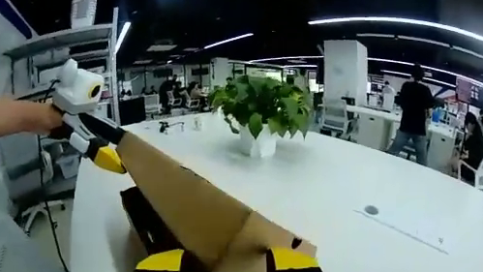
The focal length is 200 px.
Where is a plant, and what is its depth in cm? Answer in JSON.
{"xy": [256, 102], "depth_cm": 62.7}
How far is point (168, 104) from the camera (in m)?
5.92
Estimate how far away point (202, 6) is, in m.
3.05
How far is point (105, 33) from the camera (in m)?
1.69
